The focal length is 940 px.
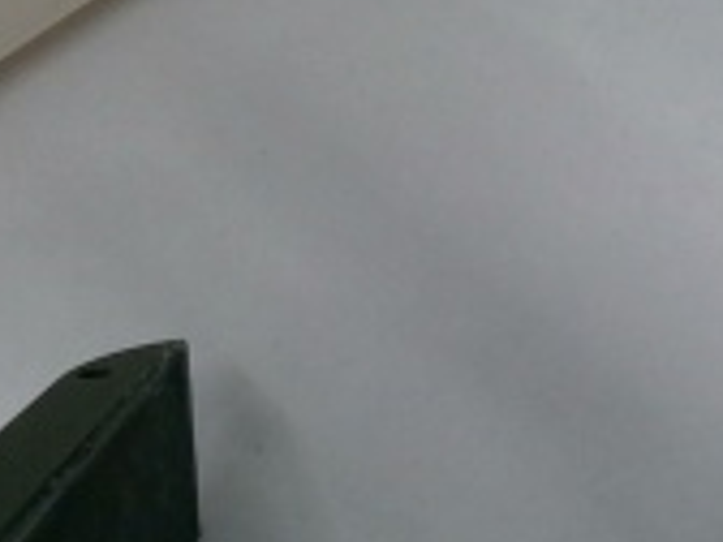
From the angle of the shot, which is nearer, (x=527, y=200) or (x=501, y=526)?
(x=501, y=526)

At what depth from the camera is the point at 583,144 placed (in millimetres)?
129

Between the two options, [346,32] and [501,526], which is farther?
[346,32]

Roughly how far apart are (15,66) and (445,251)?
71 mm

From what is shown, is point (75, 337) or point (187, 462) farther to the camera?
point (75, 337)

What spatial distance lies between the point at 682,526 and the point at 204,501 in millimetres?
53

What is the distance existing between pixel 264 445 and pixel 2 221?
52 millimetres

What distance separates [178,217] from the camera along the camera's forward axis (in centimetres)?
12.9

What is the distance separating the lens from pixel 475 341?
115 mm

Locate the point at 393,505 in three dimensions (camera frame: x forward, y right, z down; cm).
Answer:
(10.6, 0.4, 2.7)

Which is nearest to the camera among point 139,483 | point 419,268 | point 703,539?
point 139,483

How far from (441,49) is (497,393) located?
0.06m

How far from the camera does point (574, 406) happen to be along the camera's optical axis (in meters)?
0.11

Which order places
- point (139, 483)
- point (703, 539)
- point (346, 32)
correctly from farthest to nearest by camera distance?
point (346, 32)
point (703, 539)
point (139, 483)

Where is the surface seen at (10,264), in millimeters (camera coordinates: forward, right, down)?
(128, -45, -1)

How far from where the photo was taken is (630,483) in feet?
0.34

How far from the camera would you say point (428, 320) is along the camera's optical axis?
0.385 feet

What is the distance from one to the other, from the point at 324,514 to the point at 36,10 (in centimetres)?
8.0

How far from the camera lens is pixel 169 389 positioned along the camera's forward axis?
3.40 inches

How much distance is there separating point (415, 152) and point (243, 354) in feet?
0.12

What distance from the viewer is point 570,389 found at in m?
0.11

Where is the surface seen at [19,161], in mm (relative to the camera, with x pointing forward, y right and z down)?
(136, -47, -15)

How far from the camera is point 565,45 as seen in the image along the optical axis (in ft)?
0.45
